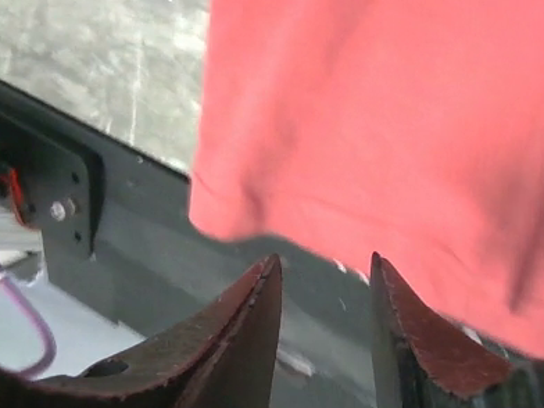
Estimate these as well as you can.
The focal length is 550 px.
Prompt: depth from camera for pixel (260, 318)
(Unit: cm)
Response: 11.9 centimetres

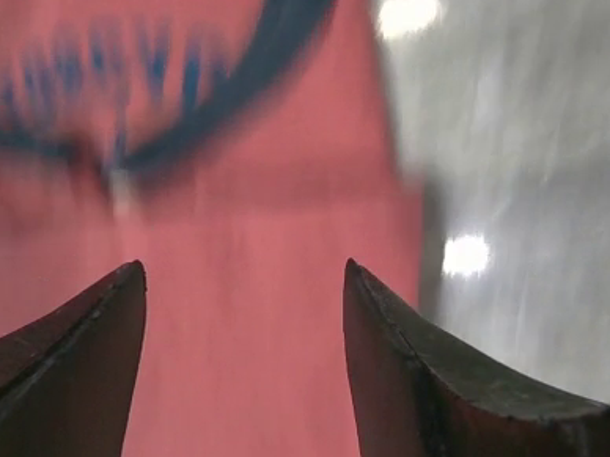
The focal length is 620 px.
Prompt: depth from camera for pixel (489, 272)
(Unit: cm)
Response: 22.2 centimetres

